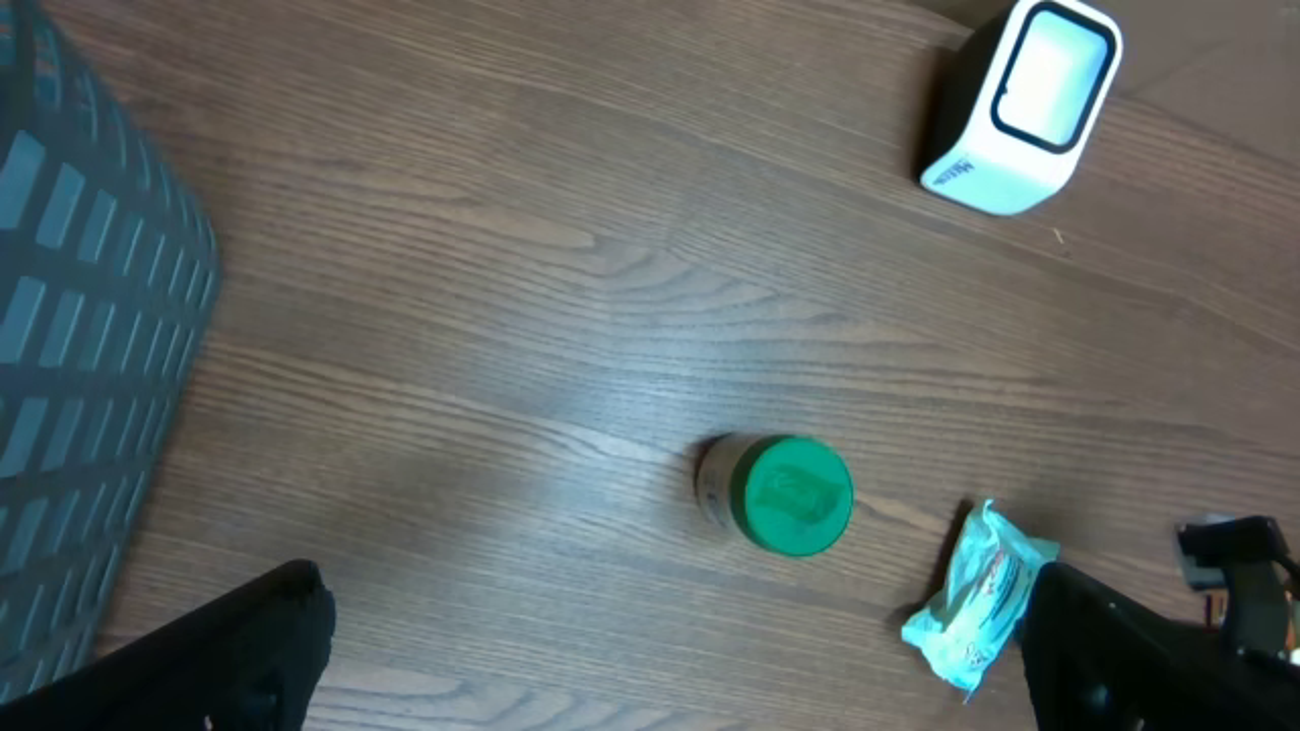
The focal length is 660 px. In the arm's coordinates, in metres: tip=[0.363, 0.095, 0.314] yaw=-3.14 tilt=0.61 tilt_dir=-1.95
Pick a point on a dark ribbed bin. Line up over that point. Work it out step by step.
Dark ribbed bin: pixel (110, 277)
Spot straight below the gripper: (517, 473)
Offset right in the image ≈ -0.164 m
Offset up in the image ≈ 0.081 m
Image right, in the arm's axes = (cos(yaw), sin(yaw)) = (cos(-3.14), sin(-3.14)) = (-1.000, -0.002)
Image up, in the arm's axes = (-sin(yaw), cos(yaw)) = (0.002, -1.000)
Move = offset right × image right + offset up × image up = -0.164 × (-1.000, -0.002) + 0.081 × (0.002, -1.000) = (0.164, -0.081) m
Target = tip + move = (0.363, 0.095) + (0.164, -0.081) = (0.527, 0.014) m
Length of the move = √(0.164² + (-0.081)²) = 0.183 m
Lined up to begin with (within 0.02 m)? 0.183 ≥ 0.02, so no
